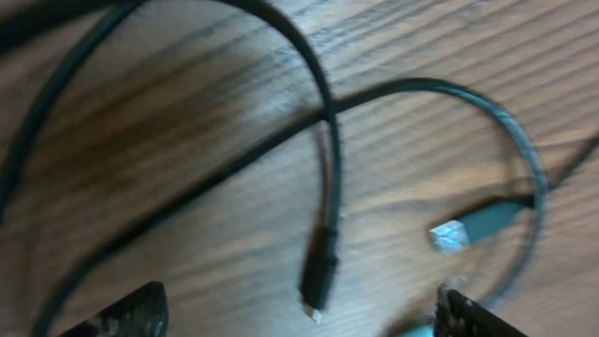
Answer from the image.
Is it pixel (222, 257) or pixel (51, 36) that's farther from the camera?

pixel (222, 257)

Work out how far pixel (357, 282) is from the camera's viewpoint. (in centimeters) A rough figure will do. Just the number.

16

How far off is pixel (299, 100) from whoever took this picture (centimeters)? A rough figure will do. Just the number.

13

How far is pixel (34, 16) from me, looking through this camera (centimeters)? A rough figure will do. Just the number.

11

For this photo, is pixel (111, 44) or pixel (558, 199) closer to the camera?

pixel (111, 44)

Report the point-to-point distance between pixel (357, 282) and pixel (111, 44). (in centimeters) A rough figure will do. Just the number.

13

